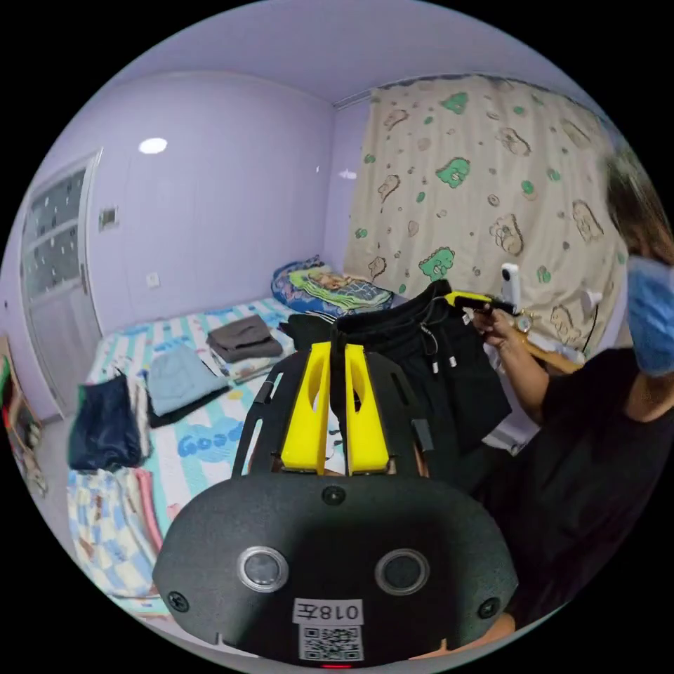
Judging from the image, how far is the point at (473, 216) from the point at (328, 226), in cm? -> 186.5 centimeters
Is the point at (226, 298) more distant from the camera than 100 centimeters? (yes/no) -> yes
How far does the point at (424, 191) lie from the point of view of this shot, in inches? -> 56.6 inches
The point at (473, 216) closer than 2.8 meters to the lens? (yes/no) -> yes
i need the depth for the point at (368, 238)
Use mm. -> 2058 millimeters
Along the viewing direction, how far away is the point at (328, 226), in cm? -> 246.5 centimeters
